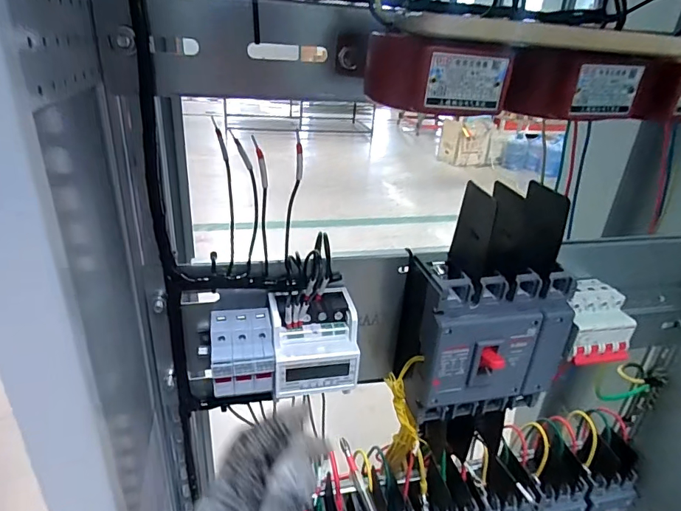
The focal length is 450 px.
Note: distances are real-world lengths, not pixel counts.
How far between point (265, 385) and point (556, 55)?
0.339m

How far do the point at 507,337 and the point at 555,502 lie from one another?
13.77 inches

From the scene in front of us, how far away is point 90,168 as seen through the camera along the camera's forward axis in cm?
34.0

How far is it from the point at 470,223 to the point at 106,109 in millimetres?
311

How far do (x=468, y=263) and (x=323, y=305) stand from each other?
0.453ft

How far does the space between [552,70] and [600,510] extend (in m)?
0.636

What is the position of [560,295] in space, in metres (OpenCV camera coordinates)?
(0.208, 0.038, 0.424)

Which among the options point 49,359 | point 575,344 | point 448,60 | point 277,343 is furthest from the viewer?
point 575,344

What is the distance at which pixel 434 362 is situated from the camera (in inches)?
16.47

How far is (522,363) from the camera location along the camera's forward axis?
0.441m

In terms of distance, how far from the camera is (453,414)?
0.466m

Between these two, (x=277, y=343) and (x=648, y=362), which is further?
(x=648, y=362)

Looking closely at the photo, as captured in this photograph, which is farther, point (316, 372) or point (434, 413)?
point (434, 413)

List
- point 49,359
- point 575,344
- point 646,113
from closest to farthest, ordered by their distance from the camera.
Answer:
point 49,359, point 646,113, point 575,344

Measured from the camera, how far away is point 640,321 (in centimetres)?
65.7

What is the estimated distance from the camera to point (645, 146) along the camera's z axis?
61.6 cm

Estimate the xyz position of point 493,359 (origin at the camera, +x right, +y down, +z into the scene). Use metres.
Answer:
(0.137, 0.094, 0.403)

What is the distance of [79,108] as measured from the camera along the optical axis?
319 mm

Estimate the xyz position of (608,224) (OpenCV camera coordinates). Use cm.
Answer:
(40.2, -4.7, 67.3)

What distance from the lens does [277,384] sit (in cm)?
39.5

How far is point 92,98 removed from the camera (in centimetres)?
32.0

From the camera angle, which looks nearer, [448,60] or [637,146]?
[448,60]

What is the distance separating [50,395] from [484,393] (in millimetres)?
386
